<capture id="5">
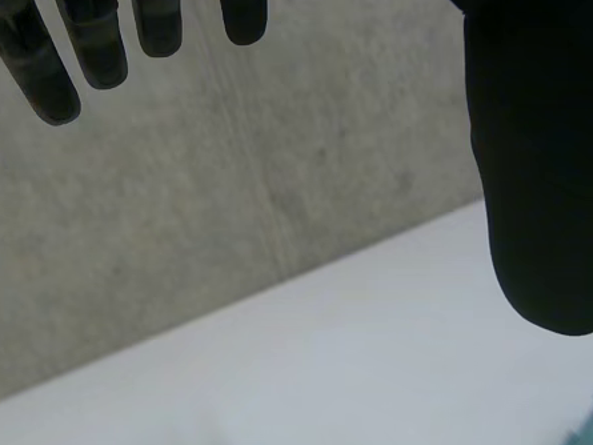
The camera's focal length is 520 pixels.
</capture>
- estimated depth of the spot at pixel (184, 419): 0.466 m
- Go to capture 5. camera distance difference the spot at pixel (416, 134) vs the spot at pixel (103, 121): 0.164 m
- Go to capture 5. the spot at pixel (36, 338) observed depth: 0.609 m
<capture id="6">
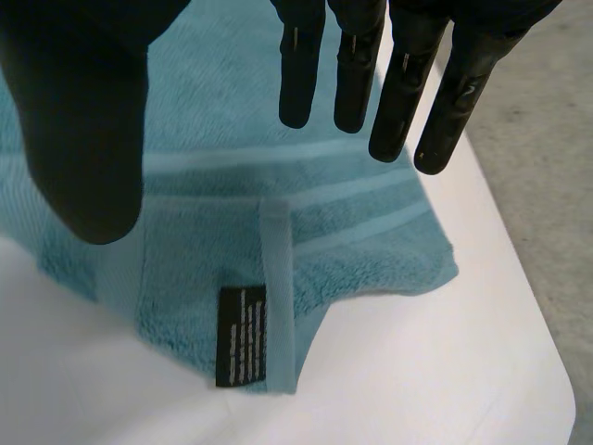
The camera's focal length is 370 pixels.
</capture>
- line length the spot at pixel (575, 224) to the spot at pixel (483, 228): 0.129 m
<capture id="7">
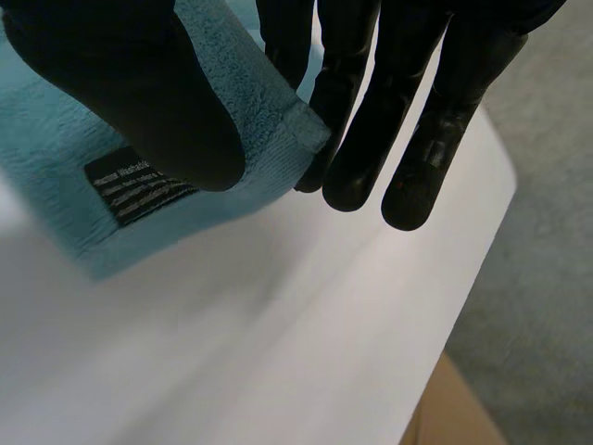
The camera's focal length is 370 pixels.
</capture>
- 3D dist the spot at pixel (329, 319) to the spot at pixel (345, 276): 0.036 m
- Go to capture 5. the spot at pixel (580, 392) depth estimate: 0.384 m
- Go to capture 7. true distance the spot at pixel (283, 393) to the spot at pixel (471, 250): 0.314 m
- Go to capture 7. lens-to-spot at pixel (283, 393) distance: 0.227 m
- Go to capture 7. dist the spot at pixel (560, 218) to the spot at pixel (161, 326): 0.651 m
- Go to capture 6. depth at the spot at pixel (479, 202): 0.542 m
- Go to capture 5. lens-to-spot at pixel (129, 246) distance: 0.635 m
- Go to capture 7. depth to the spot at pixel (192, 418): 0.190 m
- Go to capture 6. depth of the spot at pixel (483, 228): 0.522 m
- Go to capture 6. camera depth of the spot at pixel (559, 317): 0.547 m
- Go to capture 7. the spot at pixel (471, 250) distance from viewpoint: 0.438 m
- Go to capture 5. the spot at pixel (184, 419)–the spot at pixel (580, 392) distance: 0.322 m
